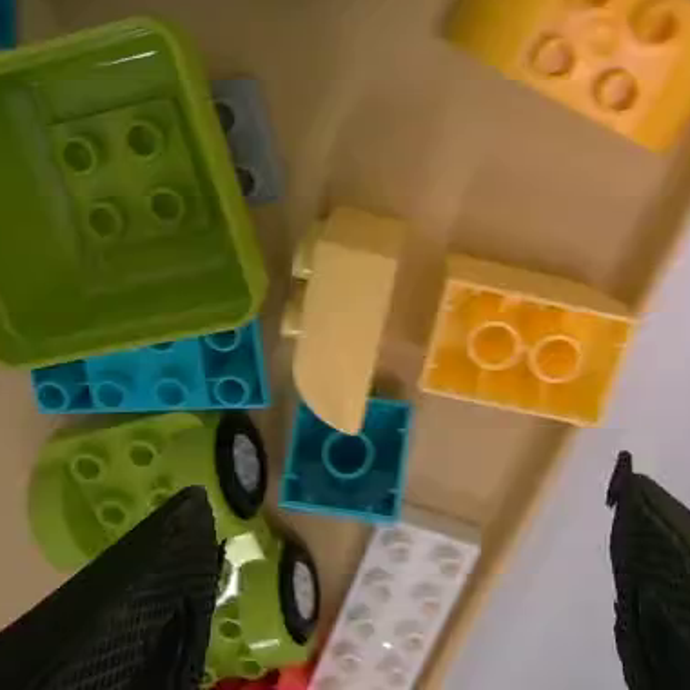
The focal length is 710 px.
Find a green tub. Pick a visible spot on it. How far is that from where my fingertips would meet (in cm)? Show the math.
Where the fingertips would meet: at (413, 518), depth ≈ 9.5 cm
Green tub: at (75, 200), depth ≈ 16.6 cm
Ahead = object depth − fingertip depth = 16.6 − 9.5 = 7.1 cm
Right of the fingertips ≈ -7.9 cm
Down from the fingertips ≈ -4.9 cm
Total distance = √(ahead² + right² + down²) = √(7.1² + (-7.9)² + (-4.9)²) = 11.7 cm
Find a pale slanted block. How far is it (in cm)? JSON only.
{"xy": [347, 318], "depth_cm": 16.5}
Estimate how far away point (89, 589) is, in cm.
6.6
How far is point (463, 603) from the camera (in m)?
0.221
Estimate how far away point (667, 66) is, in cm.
15.7
